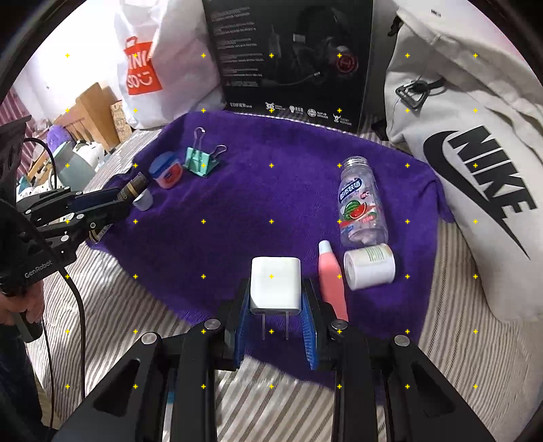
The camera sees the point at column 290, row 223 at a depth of 18.1 cm.
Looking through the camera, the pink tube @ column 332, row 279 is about 14.3 cm away.
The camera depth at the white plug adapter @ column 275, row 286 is 10.4 cm.
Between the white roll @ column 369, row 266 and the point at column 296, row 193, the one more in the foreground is the white roll @ column 369, row 266.
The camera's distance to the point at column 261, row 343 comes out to 13.1 cm.
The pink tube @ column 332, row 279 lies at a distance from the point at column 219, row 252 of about 9.6 cm.
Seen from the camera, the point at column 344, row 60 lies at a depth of 16.4 cm.
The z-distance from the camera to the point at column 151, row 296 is 16.4 cm.
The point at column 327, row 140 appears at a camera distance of 19.6 cm.
